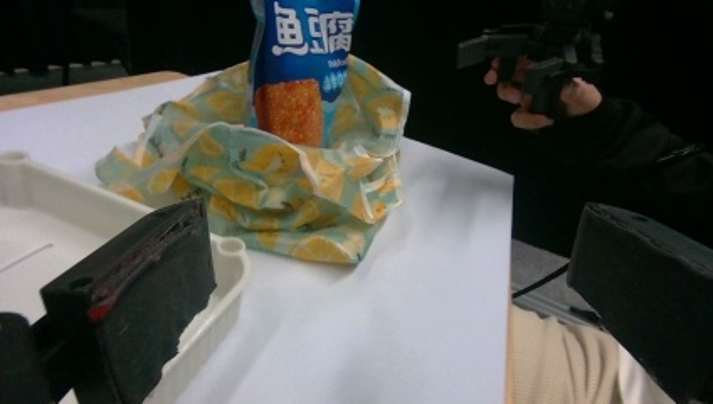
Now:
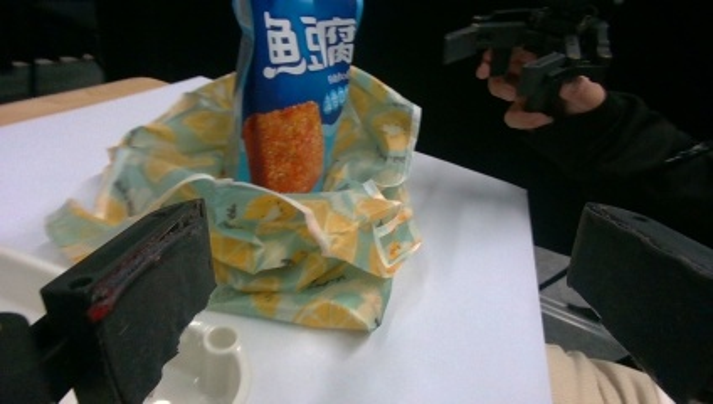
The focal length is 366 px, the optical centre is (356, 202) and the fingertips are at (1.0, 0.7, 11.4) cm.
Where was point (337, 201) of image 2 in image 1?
[328, 154]
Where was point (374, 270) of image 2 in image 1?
[358, 214]
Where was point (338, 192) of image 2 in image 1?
[330, 150]
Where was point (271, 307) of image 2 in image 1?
[271, 241]
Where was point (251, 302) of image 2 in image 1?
[256, 236]
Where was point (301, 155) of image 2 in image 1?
[303, 125]
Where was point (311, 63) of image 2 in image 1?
[313, 46]
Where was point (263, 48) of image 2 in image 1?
[272, 30]
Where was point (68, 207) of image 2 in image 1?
[114, 153]
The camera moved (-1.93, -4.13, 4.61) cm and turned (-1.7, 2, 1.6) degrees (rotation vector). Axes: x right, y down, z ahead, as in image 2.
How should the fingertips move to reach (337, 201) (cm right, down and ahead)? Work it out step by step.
Match in image 1: (328, 154)
Lens distortion: small
Corrected for the turn = (328, 154) rotated by (1.7, -2, -1.6) degrees = (313, 144)
Shift in y = 144 − 201 = -57 px
Pixels from centre = 144 − 202 = -58 px
Depth = (focal length × move down − pixels from centre × move ahead) / shift = (366 × (-4.13) − (-58) × 4.61) / (-57) = (-1511.58 − (-267.38)) / (-57) = -1244.2 / (-57) = 21.8 cm
Right of the camera = (x − centre x) × depth / focal length = (337 − 356) × 21.8 / 366 = -1.1 cm
Down from the camera = (y − centre y) × depth / focal length = (201 − 202) × 21.8 / 366 = -0.1 cm
From the fingertips = (right, down, depth) − fingertips = (-1.1, -0.1, 21.8) − (1.0, 0.7, 11.4) = (-2.1, -0.8, 10.4) cm
Would closing now pinch that exact spot? no
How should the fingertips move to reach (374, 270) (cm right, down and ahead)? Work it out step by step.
Match in image 1: (358, 214)
Lens distortion: small
Corrected for the turn = (358, 214) rotated by (1.7, -2, -1.6) degrees = (345, 203)
Shift in y = 203 − 270 = -67 px
Pixels from centre = 203 − 202 = 1 px
Depth = (focal length × move down − pixels from centre × move ahead) / shift = (366 × (-4.13) − 1 × 4.61) / (-67) = (-1511.58 − 4.61) / (-67) = -1516.19 / (-67) = 22.6 cm
Right of the camera = (x − centre x) × depth / focal length = (374 − 356) × 22.6 / 366 = 1.1 cm
Down from the camera = (y − centre y) × depth / focal length = (270 − 202) × 22.6 / 366 = 4.2 cm
From the fingertips = (right, down, depth) − fingertips = (1.1, 4.2, 22.6) − (1.0, 0.7, 11.4) = (0.1, 3.5, 11.2) cm
Would closing now pinch that exact spot? no
